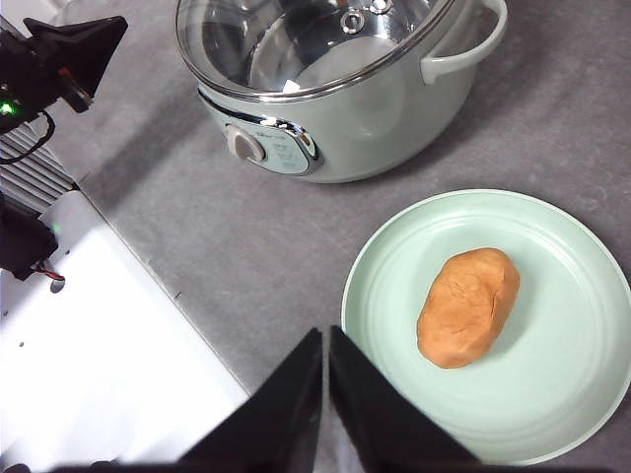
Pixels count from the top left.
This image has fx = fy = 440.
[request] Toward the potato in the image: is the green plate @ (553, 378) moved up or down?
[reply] up
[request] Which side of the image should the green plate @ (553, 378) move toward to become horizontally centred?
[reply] left
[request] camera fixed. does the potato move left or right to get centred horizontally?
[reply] left
